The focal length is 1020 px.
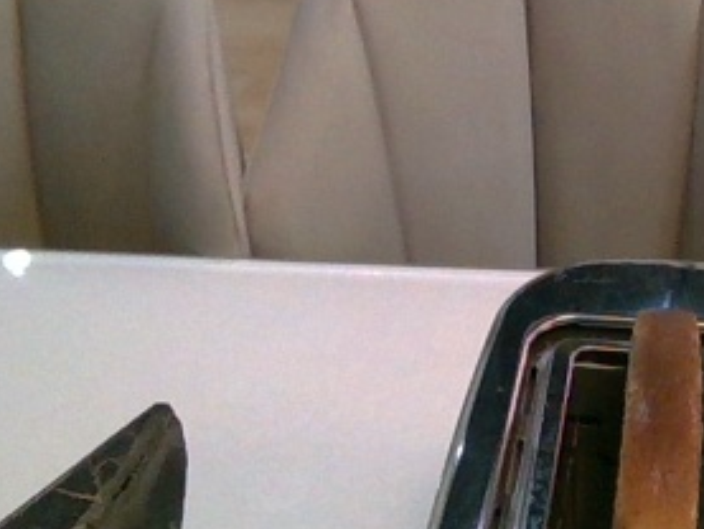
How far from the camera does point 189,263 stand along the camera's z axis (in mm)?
757

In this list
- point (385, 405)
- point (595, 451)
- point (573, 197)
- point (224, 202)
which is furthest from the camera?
point (573, 197)

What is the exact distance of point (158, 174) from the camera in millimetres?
814

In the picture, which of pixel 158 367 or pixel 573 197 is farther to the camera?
pixel 573 197

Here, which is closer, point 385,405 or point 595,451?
point 595,451

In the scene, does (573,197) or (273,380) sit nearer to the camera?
(273,380)

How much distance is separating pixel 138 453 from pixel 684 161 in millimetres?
825

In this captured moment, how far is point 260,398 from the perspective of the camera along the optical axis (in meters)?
0.629

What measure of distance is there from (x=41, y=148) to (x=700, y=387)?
0.753 m

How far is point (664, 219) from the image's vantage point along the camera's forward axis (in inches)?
34.49

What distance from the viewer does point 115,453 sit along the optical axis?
9.4cm

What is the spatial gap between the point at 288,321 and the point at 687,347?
1.459 feet

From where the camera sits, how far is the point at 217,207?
78.1cm

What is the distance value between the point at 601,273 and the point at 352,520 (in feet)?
0.783

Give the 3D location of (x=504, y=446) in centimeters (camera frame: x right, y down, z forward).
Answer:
(4.6, 5.4, 30.2)

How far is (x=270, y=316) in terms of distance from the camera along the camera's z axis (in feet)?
2.272

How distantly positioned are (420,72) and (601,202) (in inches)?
7.88

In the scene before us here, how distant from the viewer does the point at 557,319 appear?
34.4 cm

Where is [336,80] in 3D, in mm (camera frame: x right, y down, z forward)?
(-11, -147, 814)

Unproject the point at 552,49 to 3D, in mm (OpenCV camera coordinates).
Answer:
(172, -184, 848)

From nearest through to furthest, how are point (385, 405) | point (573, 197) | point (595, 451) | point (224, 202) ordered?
point (595, 451), point (385, 405), point (224, 202), point (573, 197)

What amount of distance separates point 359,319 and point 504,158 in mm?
267

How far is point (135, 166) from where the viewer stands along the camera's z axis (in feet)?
2.779
